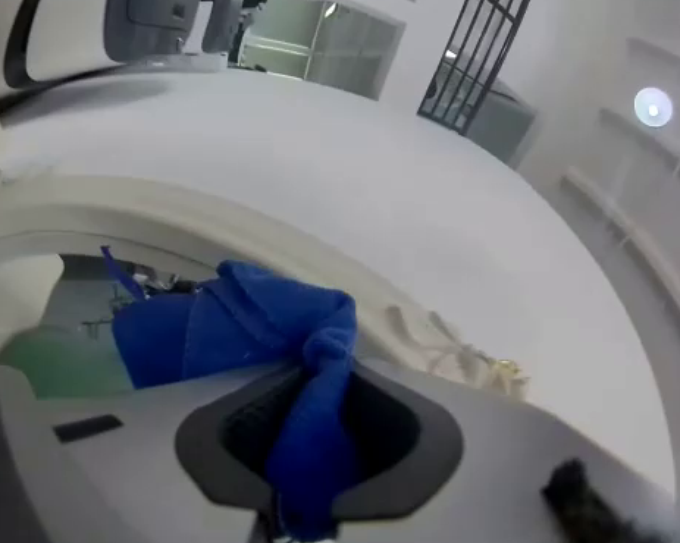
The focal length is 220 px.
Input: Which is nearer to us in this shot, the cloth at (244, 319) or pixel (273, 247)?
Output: cloth at (244, 319)
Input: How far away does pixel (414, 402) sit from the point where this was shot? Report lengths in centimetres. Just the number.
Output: 7.1
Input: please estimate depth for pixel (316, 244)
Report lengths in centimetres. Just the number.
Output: 16.3
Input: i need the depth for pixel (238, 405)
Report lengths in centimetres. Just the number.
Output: 6.5
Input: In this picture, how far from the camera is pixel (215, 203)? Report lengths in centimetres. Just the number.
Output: 15.5
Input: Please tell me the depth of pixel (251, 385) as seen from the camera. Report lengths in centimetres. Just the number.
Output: 7.8
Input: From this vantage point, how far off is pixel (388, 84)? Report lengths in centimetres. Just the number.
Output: 169.6
